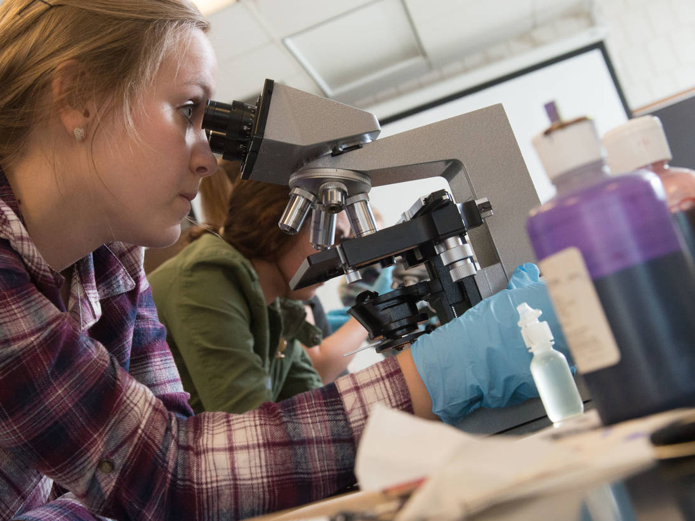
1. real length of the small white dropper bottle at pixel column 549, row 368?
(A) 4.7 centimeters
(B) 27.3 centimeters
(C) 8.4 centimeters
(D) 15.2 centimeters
C
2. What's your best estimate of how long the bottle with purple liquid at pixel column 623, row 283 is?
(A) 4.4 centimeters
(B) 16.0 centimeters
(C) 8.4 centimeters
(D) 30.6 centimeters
B
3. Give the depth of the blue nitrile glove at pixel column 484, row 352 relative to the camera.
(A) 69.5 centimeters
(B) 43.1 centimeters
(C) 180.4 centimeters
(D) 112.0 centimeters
A
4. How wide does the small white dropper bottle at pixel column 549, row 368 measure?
2.5 centimeters
